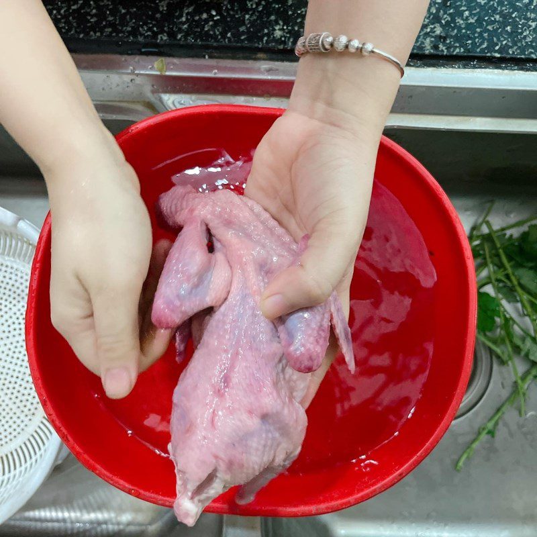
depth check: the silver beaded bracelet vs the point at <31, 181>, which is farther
The point at <31, 181>.
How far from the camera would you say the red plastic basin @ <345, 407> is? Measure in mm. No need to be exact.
455 millimetres.
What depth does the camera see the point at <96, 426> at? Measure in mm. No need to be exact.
434 millimetres.
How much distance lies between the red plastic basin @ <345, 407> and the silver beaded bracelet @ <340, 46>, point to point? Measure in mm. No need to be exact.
220 millimetres.
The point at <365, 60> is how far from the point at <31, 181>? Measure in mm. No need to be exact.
297 millimetres.
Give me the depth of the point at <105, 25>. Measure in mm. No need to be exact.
466 millimetres.
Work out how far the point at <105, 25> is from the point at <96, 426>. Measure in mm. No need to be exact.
256 millimetres.
